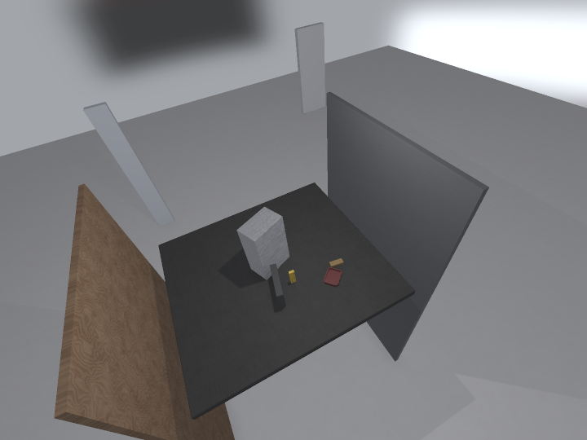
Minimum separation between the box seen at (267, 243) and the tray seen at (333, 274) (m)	0.175 meters
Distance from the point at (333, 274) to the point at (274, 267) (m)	0.240 meters
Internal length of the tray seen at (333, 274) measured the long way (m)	0.065 meters
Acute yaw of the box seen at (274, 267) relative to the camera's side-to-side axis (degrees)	77 deg
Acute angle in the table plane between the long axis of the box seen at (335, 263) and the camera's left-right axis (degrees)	18 deg
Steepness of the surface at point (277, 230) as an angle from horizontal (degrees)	90 deg
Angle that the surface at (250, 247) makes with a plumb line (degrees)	0 deg
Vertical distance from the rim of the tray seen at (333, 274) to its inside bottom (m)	0.009 meters
